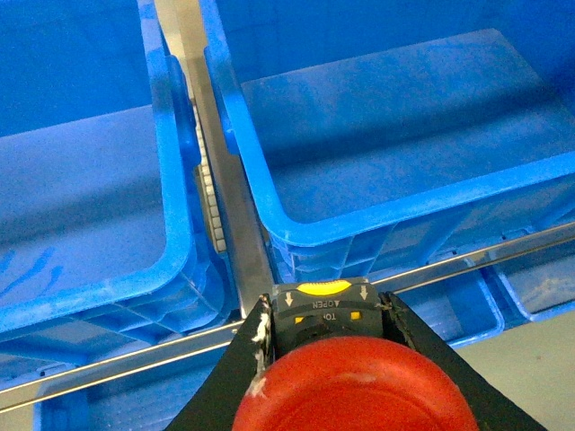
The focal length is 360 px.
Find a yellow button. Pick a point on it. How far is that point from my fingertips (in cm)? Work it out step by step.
Where the fingertips would meet: pixel (327, 307), depth ≈ 10.0 cm
Yellow button: pixel (318, 289), depth ≈ 8.9 cm
Forward = object depth - fingertip depth = 8.9 - 10.0 = -1.1 cm
Right of the fingertips ≈ -0.3 cm
Down from the fingertips ≈ -0.7 cm
Total distance = sqrt(forward^2 + right^2 + down^2) = sqrt((-1.1)^2 + (-0.3)^2 + (-0.7)^2) = 1.3 cm
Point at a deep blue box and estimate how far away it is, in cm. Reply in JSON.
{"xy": [112, 269], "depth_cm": 37.9}
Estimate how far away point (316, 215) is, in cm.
40.0
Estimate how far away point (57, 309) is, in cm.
19.3
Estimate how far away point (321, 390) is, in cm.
6.0
